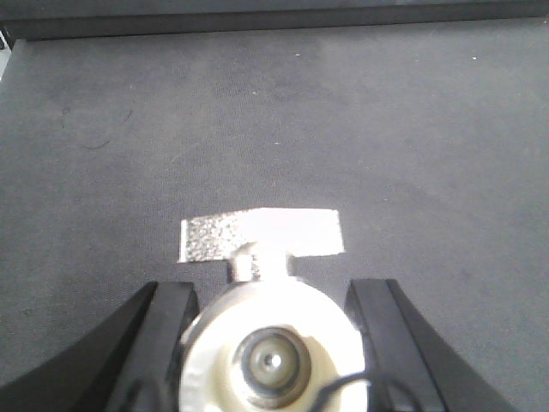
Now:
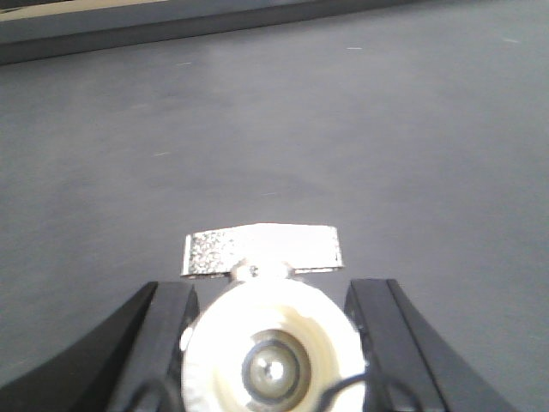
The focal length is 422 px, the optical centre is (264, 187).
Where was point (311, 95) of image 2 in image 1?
[430, 102]
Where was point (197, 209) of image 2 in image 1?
[313, 203]
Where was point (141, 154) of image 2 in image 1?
[259, 140]
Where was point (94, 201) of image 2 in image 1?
[215, 180]
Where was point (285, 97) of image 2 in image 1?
[402, 100]
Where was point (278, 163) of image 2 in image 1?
[395, 168]
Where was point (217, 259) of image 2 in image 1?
moved
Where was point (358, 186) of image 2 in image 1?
[480, 203]
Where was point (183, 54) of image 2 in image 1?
[298, 45]
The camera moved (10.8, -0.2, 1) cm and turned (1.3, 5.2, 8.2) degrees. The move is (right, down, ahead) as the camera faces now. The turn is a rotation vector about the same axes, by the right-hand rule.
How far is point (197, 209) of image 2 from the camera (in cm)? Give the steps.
Same point in image 1: (313, 203)
Lens distortion: small
With the camera's turn undone = (313, 203) rotated by (-1.3, -5.2, -8.2) degrees = (277, 208)
Disparity in x = 277 − 197 = 80 px
Pixels from centre = 277 − 264 = 13 px
Depth = (focal length × move right − pixels from centre × move ahead) ÷ disparity = (422 × 10.8 − 13 × 1) ÷ 80 = (4557.6 − 13) ÷ 80 = 4544.6 ÷ 80 = 56.8 cm
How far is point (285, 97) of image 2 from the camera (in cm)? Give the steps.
Same point in image 1: (402, 100)
Lens distortion: small
With the camera's turn undone = (402, 100) rotated by (-1.3, -5.2, -8.2) degrees = (348, 96)
Disparity in x = 348 − 285 = 63 px
Pixels from centre = 348 − 264 = 84 px
Depth = (focal length × move right − pixels from centre × move ahead) ÷ disparity = (422 × 10.8 − 84 × 1) ÷ 63 = (4557.6 − 84) ÷ 63 = 4473.6 ÷ 63 = 71.0 cm
